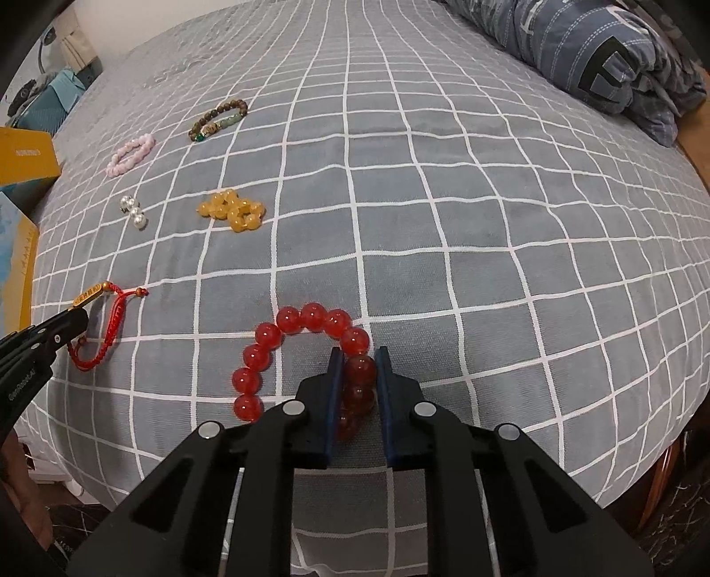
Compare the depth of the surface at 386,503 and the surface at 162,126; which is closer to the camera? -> the surface at 386,503
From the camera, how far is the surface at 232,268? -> 14.9 cm
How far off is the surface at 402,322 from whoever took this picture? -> 13.5 cm
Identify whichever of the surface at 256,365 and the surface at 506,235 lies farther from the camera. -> the surface at 506,235
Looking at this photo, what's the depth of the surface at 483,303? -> 13.8 cm
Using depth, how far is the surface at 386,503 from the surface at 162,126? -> 42.2 cm
